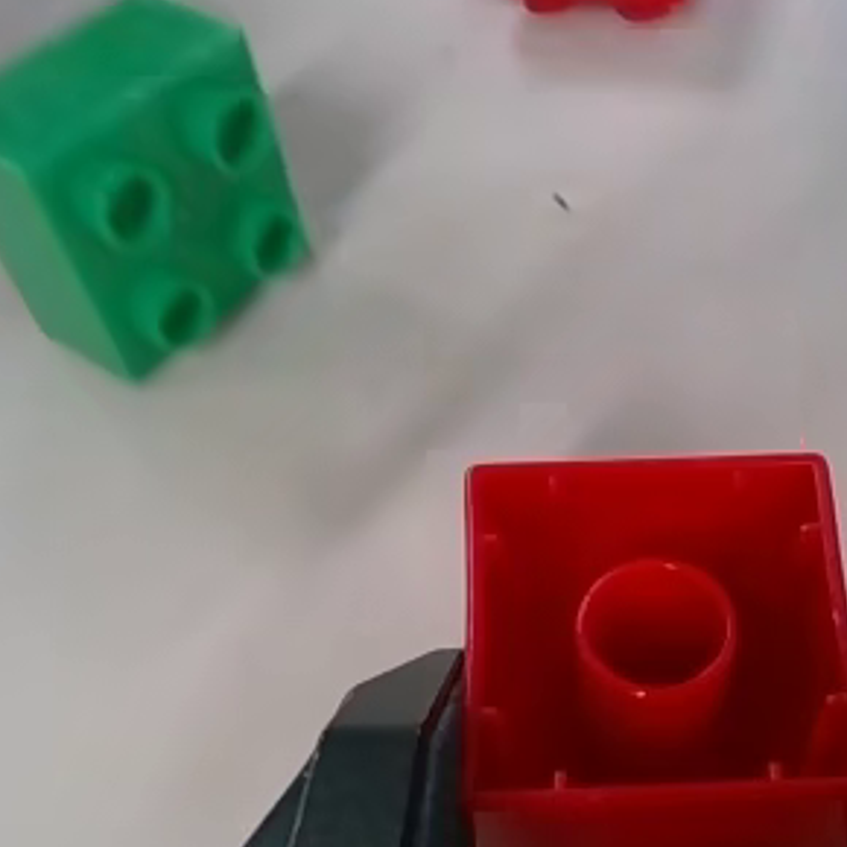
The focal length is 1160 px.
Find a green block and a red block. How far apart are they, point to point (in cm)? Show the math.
Green block: pixel (118, 159), depth ≈ 13.0 cm
Red block: pixel (661, 661), depth ≈ 9.6 cm
Offset across the image ≈ 8.0 cm
Depth offset = 13.0 - 9.6 = 3.4 cm
Distance = √(offset across the image² + depth offset²) = √(8.0² + 3.4²) = 8.7 cm
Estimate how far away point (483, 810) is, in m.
0.081
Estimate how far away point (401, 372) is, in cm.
14.8
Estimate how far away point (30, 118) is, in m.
0.127
